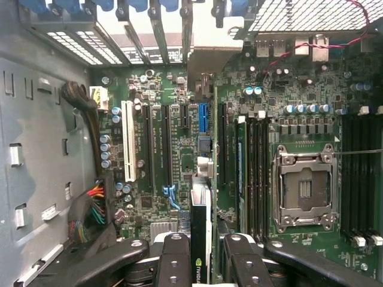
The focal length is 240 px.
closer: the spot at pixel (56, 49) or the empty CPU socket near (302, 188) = the spot at pixel (56, 49)
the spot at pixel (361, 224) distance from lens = 274 mm
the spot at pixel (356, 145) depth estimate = 268 mm
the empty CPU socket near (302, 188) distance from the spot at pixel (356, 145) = 79 mm
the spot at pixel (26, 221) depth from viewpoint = 147 mm
